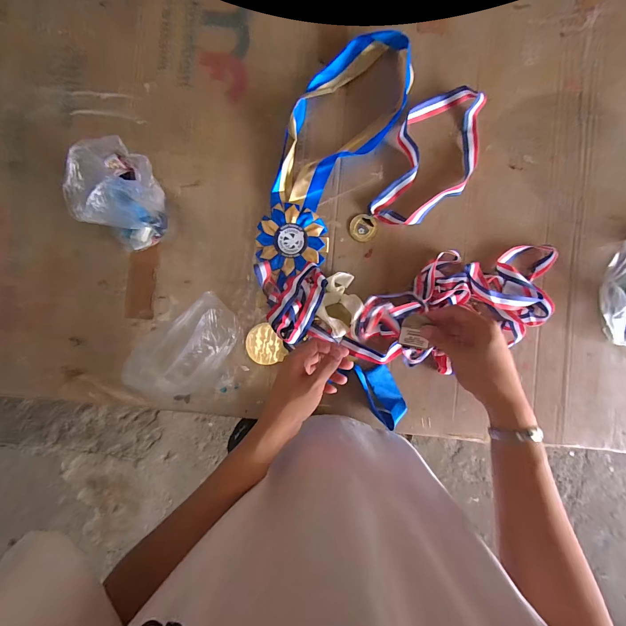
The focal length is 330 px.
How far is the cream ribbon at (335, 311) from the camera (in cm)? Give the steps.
Edges: (352, 274), (333, 340)
Real span ≈ 11.8 cm
Apparent span = sqrt((352 - 333)^2 + (340 - 274)^2) = 69 px
Depth = focal length * real span / apparent span = 330 * 11.8 / 69 = 56.4 cm
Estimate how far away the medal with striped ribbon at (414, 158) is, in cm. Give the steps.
Edges: (462, 86), (407, 226)
Real span ≈ 26.4 cm
Apparent span = sqrt((462 - 407)^2 + (226 - 86)^2) = 150 px
Depth = focal length * real span / apparent span = 330 * 26.4 / 150 = 58.1 cm
